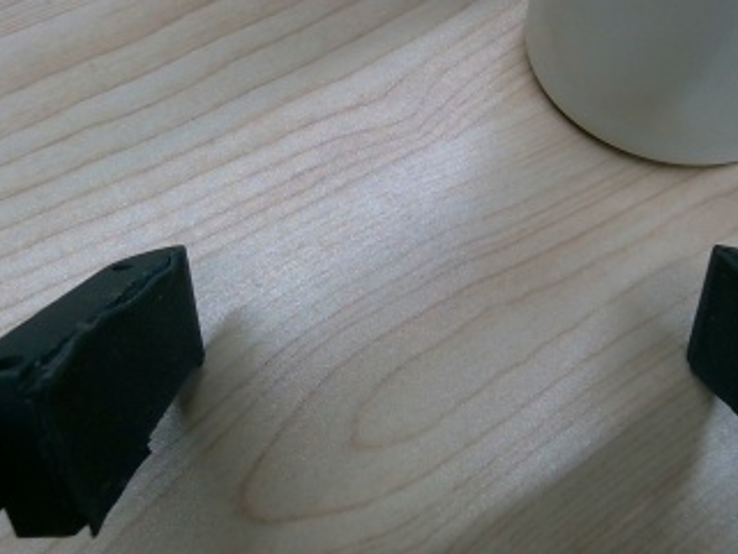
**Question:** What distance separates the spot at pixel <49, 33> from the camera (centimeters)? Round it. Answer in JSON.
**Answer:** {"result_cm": 13}

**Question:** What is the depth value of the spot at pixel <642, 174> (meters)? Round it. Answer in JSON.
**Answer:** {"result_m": 0.11}

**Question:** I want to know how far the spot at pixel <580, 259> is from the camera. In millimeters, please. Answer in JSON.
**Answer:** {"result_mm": 101}

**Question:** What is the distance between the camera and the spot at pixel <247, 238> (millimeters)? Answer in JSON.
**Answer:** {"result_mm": 107}

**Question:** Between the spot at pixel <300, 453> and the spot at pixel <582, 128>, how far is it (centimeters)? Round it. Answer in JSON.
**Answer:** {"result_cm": 9}

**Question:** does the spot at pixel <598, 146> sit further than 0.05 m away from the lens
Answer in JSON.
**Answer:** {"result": true}

